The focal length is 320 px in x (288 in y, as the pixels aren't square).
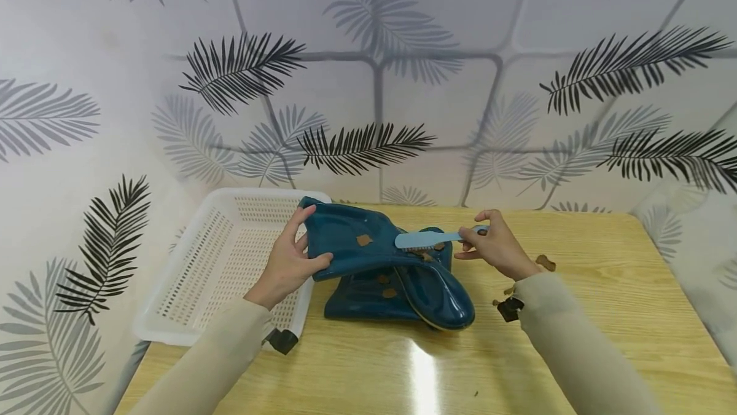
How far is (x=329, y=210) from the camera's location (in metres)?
0.542

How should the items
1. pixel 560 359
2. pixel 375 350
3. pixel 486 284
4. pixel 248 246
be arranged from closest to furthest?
pixel 560 359, pixel 375 350, pixel 486 284, pixel 248 246

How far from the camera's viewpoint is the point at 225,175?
0.739 m

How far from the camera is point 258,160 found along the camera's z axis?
68.1 centimetres

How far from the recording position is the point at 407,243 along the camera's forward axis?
567 mm

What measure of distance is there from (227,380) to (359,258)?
23.0cm

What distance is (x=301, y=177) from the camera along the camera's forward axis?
718 millimetres

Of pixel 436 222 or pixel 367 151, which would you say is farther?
pixel 436 222

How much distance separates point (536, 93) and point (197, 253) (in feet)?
2.283

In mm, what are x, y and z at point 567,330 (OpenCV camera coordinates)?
(227, 155, 356)

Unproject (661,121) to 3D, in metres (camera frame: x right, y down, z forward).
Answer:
(0.512, -0.167, 0.549)

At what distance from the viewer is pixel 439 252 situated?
2.023 feet

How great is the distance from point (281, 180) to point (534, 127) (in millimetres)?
534

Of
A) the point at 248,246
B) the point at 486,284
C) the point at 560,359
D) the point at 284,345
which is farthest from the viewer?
the point at 248,246

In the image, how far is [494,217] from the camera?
505mm

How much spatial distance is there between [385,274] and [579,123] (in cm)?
47.2

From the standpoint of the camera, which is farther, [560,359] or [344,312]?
[344,312]

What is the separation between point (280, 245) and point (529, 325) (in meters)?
0.347

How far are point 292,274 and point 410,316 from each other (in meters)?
0.233

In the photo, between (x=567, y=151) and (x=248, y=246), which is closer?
(x=567, y=151)

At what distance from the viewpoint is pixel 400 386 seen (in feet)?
1.683

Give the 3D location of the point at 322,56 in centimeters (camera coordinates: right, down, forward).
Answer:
(-7.1, -25.8, 49.7)

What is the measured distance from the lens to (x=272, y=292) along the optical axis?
1.296 ft
